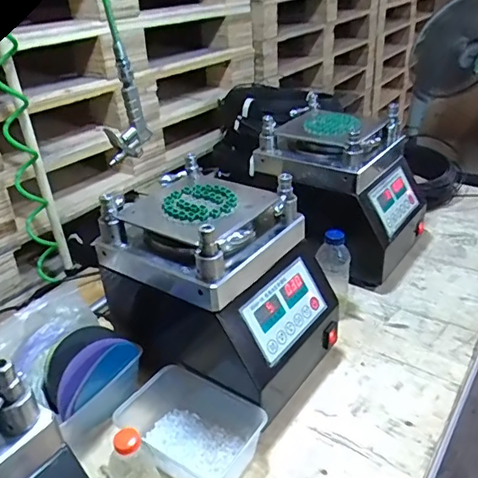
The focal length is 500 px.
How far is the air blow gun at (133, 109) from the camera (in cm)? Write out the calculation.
Opposite edges: (117, 41), (136, 157)
Physical span ~ 18.3 cm
Span in the image = sqrt((136 - 117)**2 + (157 - 41)**2) = 118 px
Depth = focal length * physical span / span in the image = 500 * 18.3 / 118 = 77.5 cm
